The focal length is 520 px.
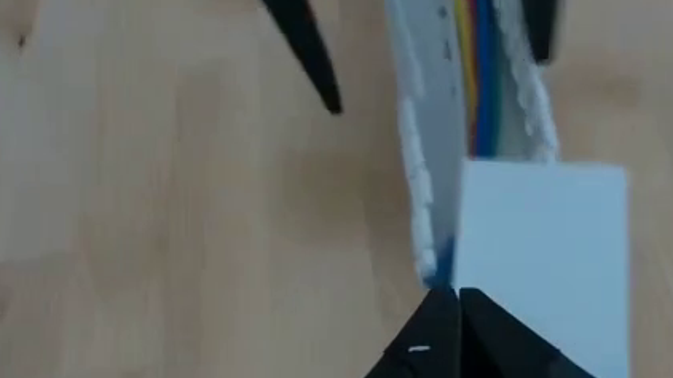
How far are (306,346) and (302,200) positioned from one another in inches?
2.53

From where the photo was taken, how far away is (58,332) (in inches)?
8.84

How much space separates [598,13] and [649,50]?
0.033 m

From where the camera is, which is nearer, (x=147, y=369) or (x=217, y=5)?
(x=147, y=369)

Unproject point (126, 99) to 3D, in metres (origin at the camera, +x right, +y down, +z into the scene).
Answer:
(-0.104, -0.044, 0.277)

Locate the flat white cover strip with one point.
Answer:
[547, 251]

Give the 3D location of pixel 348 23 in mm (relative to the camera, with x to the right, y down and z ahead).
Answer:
(7, -86, 275)

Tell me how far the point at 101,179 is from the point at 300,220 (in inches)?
3.92

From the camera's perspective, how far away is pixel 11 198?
262 millimetres

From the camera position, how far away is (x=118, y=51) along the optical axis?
0.295 m

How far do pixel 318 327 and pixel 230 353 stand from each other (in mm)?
37

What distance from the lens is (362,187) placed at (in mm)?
229

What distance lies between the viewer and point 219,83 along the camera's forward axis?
0.888ft

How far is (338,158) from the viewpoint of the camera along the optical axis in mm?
238

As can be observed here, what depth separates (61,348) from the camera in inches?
8.72

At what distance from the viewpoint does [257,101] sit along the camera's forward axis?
0.261 m

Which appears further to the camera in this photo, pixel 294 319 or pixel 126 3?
pixel 126 3

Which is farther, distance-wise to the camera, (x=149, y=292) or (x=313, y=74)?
(x=149, y=292)
